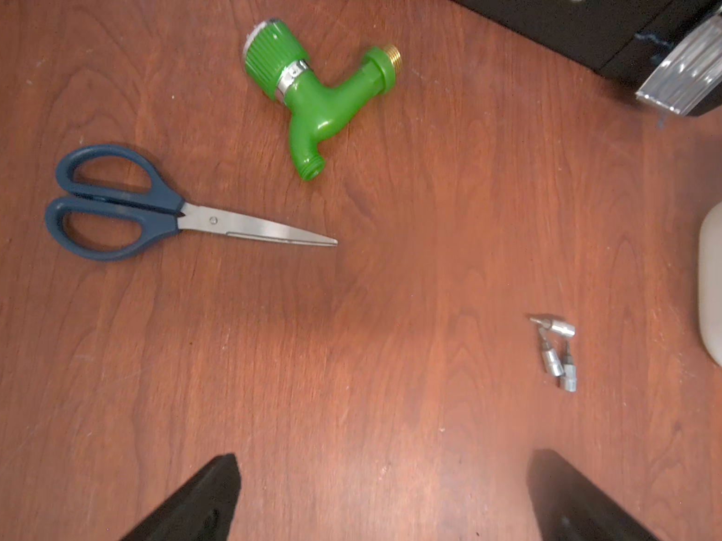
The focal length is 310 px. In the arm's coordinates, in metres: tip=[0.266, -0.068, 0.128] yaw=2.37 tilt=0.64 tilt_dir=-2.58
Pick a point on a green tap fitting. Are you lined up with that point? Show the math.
Green tap fitting: pixel (324, 108)
Going straight down, the gripper lands at: (356, 394)
Offset right in the picture ≈ -0.025 m
Offset up in the picture ≈ 0.174 m
Picture right, in the arm's axes = (cos(yaw), sin(yaw)) = (cos(2.37), sin(2.37)) = (-0.717, 0.697)
Picture up, in the arm's axes = (-sin(yaw), cos(yaw)) = (-0.697, -0.717)
Move = offset right × picture right + offset up × picture up = -0.025 × (-0.717, 0.697) + 0.174 × (-0.697, -0.717) = (-0.103, -0.142) m
Target = tip + move = (0.266, -0.068) + (-0.103, -0.142) = (0.163, -0.210) m
Length of the move = √((-0.103)² + (-0.142)²) = 0.175 m
Lined up (within 0.02 m)? 0.175 ≥ 0.02, so no
